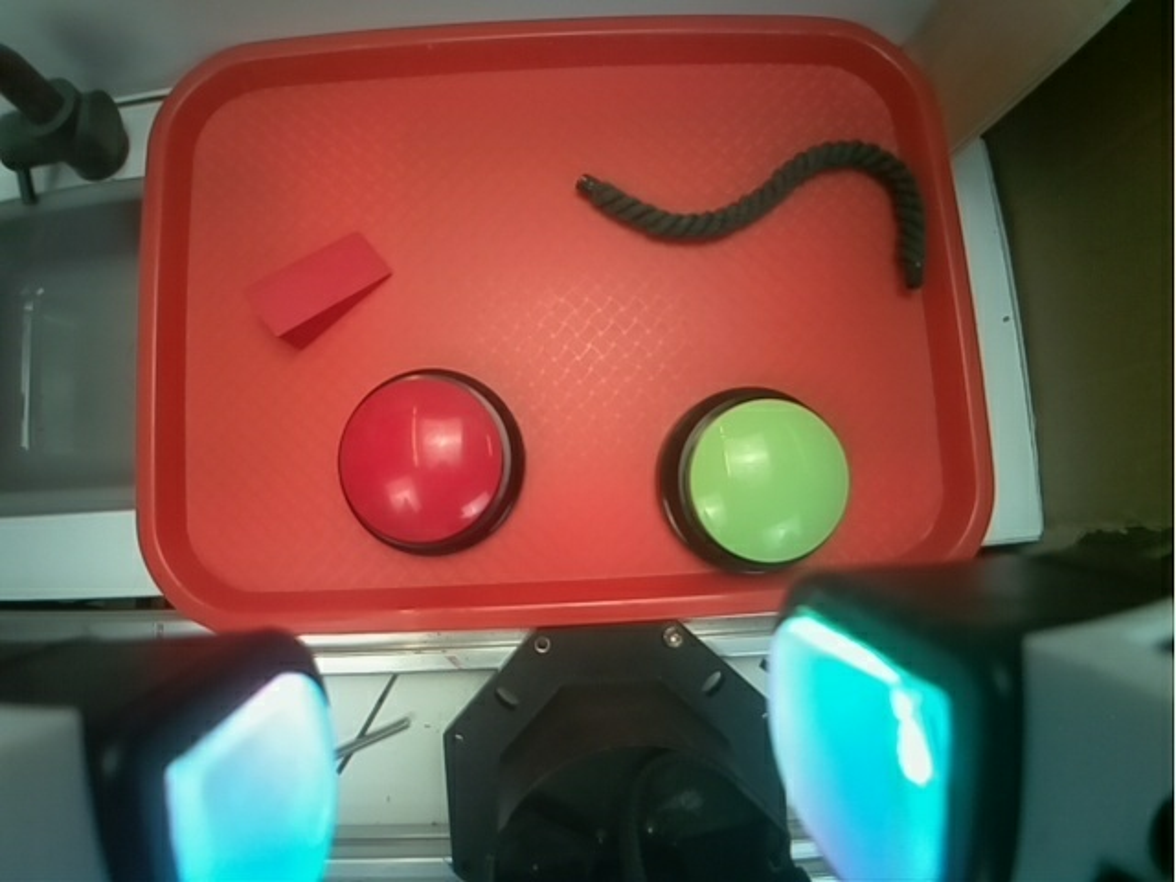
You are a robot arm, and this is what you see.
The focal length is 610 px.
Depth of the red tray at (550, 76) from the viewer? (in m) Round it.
0.31

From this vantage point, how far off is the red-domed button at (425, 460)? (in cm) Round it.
26

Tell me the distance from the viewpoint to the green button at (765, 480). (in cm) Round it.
26

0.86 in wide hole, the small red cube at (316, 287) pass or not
no

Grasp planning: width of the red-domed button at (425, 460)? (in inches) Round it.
3

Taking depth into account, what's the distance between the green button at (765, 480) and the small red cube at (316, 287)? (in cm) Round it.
23

